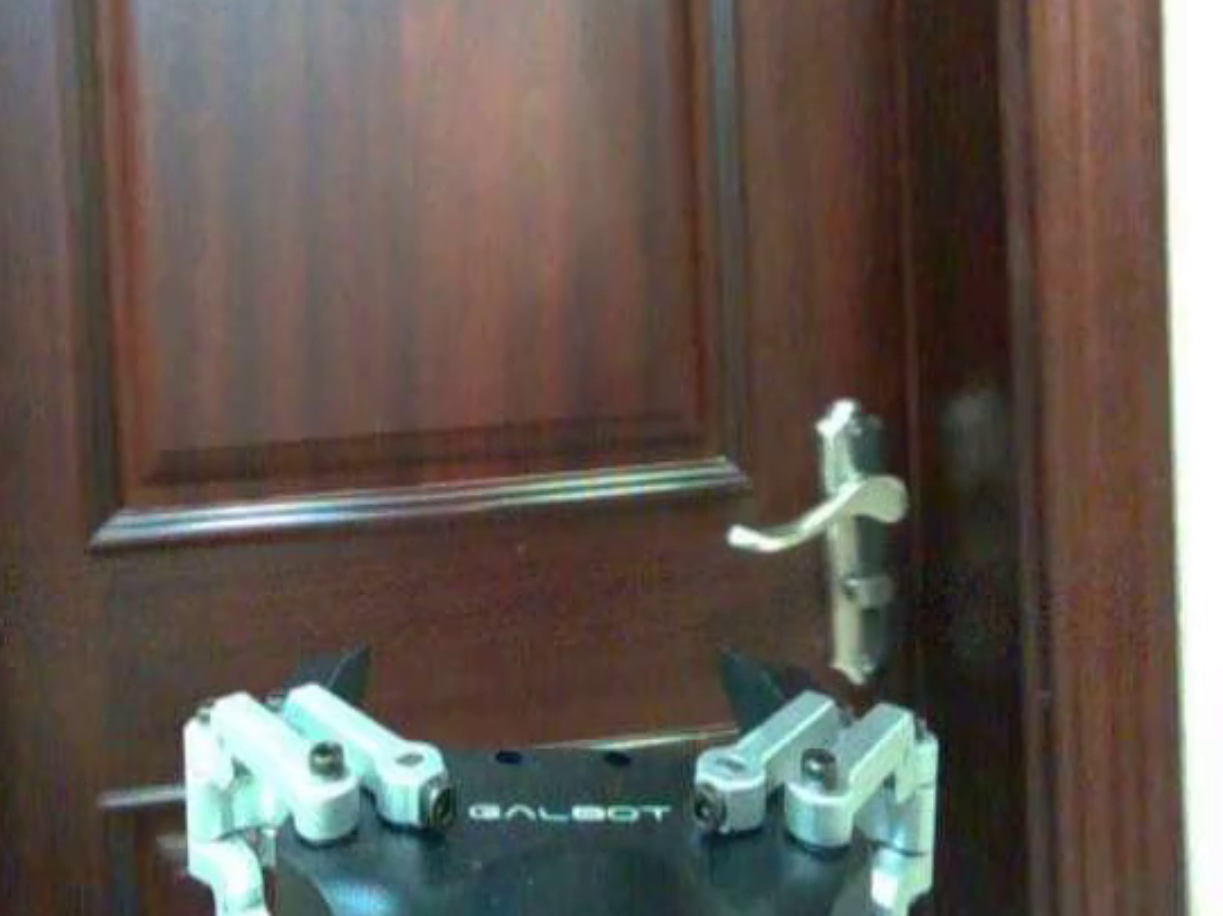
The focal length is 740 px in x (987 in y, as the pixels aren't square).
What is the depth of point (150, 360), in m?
0.515
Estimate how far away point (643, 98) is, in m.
0.535
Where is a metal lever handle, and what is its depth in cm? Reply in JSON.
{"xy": [869, 498], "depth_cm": 49.3}
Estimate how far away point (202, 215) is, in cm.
51.8
